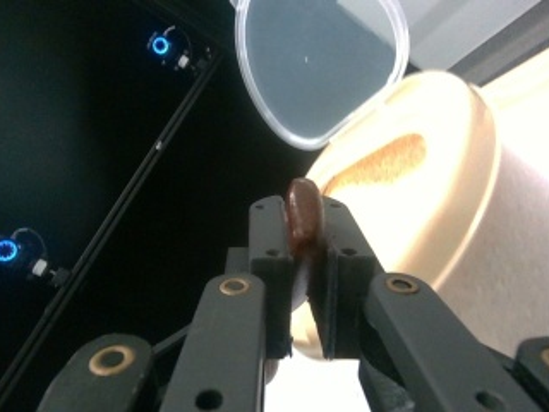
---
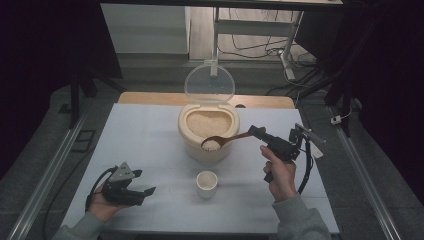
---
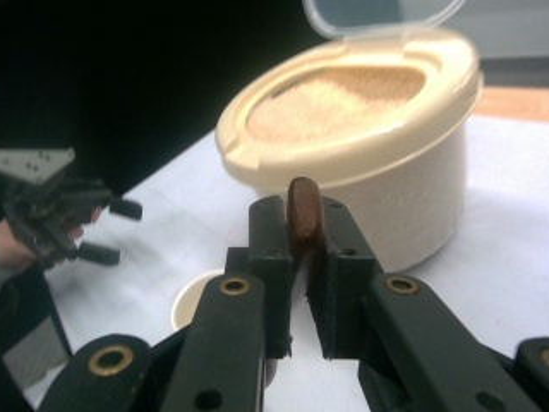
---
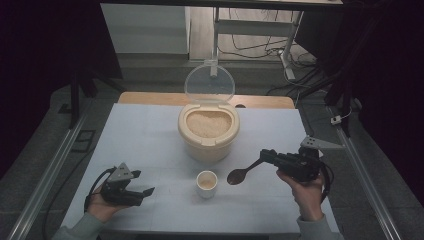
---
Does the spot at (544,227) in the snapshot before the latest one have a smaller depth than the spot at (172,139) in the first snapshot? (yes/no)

yes

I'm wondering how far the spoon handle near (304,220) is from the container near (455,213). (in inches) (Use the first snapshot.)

4.1 inches

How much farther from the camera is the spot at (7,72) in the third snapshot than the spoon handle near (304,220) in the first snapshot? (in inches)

35.0 inches

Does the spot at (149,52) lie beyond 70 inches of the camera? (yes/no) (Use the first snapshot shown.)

no

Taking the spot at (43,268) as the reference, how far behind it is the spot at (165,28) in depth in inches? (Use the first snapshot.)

13.2 inches

